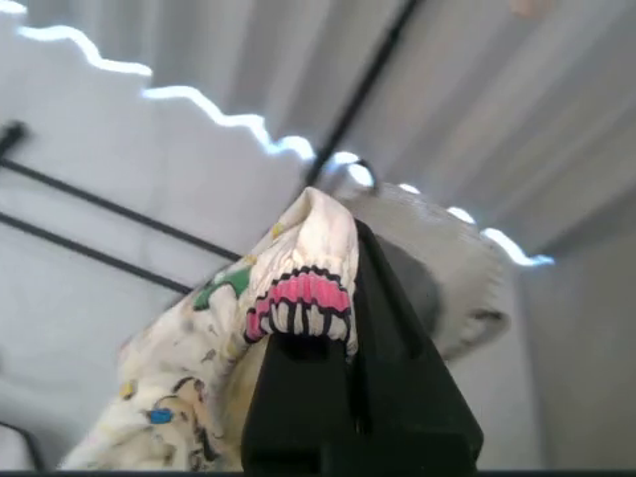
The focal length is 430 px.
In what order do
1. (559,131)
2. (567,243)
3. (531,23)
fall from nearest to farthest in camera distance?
(531,23) → (559,131) → (567,243)

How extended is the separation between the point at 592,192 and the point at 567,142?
0.19 m

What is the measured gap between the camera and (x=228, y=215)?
1.19 meters

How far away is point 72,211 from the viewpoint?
1.02 metres

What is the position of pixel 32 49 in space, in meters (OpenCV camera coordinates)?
(-0.839, -0.555, 1.209)

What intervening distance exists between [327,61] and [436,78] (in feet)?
0.94

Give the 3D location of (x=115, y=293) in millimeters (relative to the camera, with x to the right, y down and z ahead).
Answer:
(-462, 126, 957)

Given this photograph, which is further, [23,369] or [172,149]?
[172,149]

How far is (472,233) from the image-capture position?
0.88 meters

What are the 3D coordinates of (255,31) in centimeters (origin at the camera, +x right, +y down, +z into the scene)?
(-16.6, -54.3, 111.5)

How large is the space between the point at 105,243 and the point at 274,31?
69.2 centimetres

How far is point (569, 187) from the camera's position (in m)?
1.26

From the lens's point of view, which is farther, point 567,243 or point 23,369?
point 567,243

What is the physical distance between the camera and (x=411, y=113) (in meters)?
1.22

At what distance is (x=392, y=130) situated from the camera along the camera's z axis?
127.3 centimetres

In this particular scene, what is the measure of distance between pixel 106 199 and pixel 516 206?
1192 mm

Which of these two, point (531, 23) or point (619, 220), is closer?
point (531, 23)

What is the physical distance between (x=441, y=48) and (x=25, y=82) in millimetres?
1122

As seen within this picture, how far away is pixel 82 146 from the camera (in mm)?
1121

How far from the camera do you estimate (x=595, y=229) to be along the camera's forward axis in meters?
1.31

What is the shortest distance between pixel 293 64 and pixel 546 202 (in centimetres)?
85.1

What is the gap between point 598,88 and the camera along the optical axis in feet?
3.43

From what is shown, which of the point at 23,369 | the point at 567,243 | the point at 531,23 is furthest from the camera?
the point at 567,243
